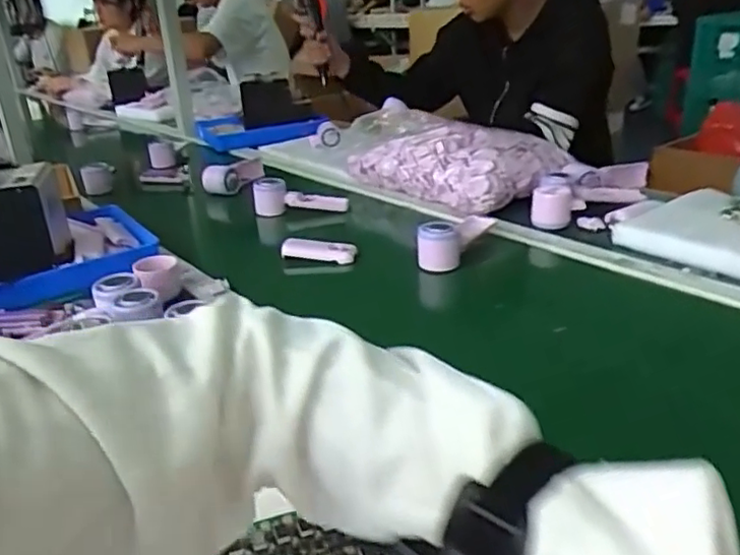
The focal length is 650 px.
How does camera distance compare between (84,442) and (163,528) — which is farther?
(163,528)

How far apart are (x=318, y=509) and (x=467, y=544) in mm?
80

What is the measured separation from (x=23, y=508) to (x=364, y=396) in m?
0.143

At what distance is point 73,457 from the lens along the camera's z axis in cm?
24.7

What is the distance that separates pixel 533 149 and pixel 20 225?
0.795 metres

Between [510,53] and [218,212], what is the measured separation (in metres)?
0.853

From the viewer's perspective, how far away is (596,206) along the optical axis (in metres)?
1.041

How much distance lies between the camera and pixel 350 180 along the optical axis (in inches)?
48.80

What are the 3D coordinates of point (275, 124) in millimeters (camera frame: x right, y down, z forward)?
(-229, -371, 1559)

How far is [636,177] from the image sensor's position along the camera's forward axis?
113.2 cm

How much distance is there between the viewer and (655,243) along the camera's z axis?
89.9cm

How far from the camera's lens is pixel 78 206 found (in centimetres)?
99.3

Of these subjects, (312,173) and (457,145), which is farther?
(312,173)

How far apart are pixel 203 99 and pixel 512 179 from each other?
46.47 inches

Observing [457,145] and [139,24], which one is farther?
[139,24]

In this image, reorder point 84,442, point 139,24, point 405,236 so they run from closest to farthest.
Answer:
point 84,442 < point 405,236 < point 139,24

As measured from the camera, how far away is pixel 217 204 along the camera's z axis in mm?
1275

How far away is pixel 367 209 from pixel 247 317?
0.943 meters

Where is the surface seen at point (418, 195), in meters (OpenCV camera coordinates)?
(0.083, -0.143, 1.135)

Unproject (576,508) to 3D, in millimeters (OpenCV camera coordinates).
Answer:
(76, 86, 245)

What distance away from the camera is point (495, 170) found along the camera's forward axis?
1.037 meters

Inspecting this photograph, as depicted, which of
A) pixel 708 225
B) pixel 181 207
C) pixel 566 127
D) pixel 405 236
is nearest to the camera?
pixel 708 225

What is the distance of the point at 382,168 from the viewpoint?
1170 millimetres
